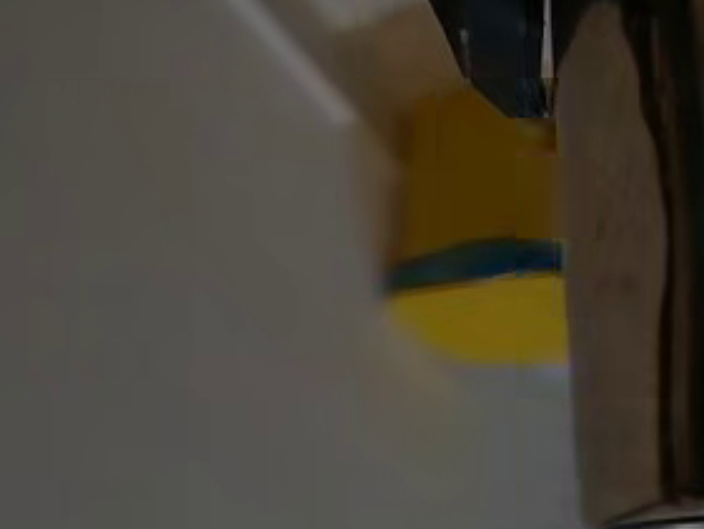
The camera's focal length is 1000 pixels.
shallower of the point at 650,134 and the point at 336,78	The point at 650,134
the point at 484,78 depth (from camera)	88 millimetres
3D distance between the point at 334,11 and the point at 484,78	885 millimetres
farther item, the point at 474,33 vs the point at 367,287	The point at 367,287
